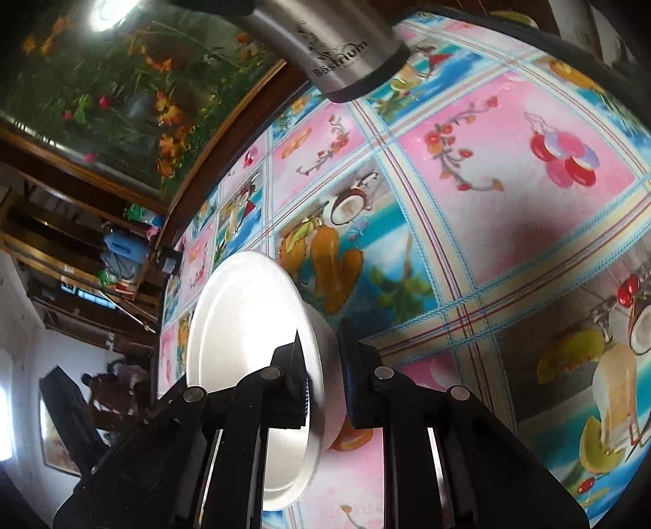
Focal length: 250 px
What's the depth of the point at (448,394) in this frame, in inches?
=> Approximately 2.5 inches.
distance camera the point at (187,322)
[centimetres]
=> Approximately 34.1 centimetres.
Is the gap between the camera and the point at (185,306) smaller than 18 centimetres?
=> No.
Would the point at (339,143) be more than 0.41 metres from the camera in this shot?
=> No.
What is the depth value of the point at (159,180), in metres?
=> Approximately 1.126 metres.
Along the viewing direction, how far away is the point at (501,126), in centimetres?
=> Approximately 10.5 centimetres.
